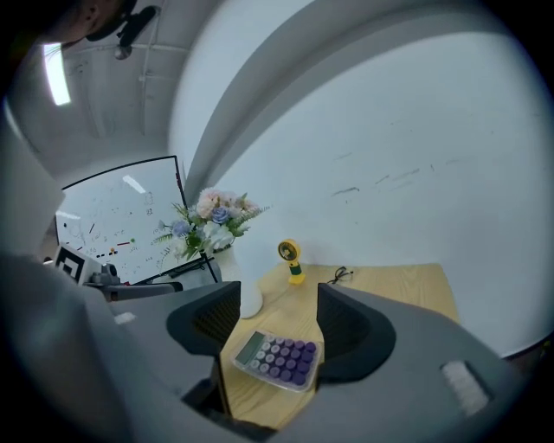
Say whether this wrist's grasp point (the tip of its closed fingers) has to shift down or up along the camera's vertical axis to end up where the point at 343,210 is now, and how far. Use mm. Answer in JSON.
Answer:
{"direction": "up", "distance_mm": 75}

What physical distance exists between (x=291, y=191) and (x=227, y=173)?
0.48m

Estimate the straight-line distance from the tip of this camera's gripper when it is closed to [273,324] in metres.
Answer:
0.25

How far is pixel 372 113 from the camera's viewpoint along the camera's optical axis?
9.29 inches

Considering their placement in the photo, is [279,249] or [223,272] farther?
[279,249]

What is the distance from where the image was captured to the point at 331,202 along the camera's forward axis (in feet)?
1.27

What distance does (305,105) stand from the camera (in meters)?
0.34

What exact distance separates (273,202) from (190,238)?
372 mm

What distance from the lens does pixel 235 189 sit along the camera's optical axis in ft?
2.37

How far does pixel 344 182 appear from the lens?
34.4 centimetres

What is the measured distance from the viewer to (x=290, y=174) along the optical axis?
45.8cm

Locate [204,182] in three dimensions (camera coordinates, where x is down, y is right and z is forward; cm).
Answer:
(-31.2, -66.3, 105.0)

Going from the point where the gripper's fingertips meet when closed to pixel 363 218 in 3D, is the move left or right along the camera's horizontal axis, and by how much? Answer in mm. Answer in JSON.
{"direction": "right", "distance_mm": 246}

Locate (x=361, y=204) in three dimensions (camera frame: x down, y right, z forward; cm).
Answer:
(-3.7, 22.8, 32.8)

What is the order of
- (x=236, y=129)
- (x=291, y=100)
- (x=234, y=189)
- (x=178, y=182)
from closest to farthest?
(x=291, y=100) → (x=236, y=129) → (x=234, y=189) → (x=178, y=182)

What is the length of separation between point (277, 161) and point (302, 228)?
0.28m

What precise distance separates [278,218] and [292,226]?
7.5 cm

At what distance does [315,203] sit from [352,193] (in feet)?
0.41

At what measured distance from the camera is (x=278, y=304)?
1.069 ft

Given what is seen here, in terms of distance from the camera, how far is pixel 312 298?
30.9 centimetres

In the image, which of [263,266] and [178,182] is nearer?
[263,266]

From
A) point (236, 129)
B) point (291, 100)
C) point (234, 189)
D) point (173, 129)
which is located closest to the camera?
point (291, 100)

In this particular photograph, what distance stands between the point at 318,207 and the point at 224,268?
0.33m

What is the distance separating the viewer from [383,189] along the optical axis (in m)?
0.28

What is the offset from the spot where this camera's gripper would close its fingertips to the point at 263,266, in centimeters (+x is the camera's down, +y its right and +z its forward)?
(23.7, -8.6, 63.7)

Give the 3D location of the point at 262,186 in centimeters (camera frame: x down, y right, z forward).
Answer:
(-14.1, -7.4, 56.9)

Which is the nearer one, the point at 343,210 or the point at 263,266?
the point at 343,210
